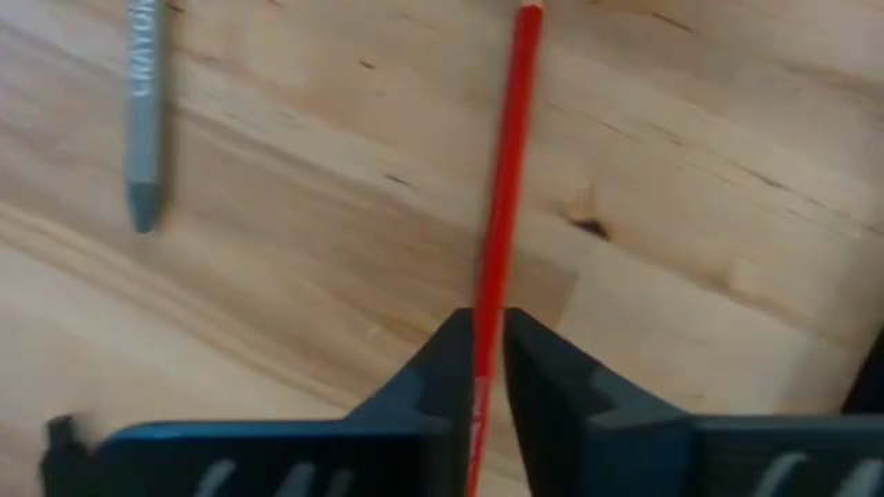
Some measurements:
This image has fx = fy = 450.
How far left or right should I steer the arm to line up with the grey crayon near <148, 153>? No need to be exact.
Left: 10 centimetres
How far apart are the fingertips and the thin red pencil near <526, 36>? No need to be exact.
Approximately 8 centimetres
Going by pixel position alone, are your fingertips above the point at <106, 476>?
Yes
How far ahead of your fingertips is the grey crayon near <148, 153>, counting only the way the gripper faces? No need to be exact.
Approximately 3 centimetres
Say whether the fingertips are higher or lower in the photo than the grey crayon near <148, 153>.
Lower
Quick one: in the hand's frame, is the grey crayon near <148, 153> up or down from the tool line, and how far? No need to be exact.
Up: 4 centimetres
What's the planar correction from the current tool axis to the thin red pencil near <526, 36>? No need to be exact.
Right: 1 centimetre, up: 7 centimetres
